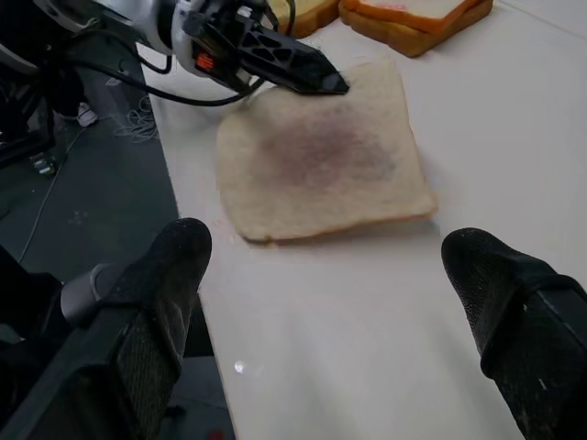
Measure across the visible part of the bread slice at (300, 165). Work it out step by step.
Real span ~ 14.4 cm
Opposite edges: (218, 187), (413, 136)
Span in pixels = sqrt((413 - 218)**2 + (187 - 136)**2) = 202 px
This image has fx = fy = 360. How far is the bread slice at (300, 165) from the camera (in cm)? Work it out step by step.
Depth = focal length * real span / span in pixels = 360 * 14.4 / 202 = 25.7 cm
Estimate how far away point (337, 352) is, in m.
0.193
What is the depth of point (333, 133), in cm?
24.5
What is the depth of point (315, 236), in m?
0.237
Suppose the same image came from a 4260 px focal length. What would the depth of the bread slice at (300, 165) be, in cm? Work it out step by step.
Depth = focal length * real span / span in pixels = 4260 * 14.4 / 202 = 303.7 cm
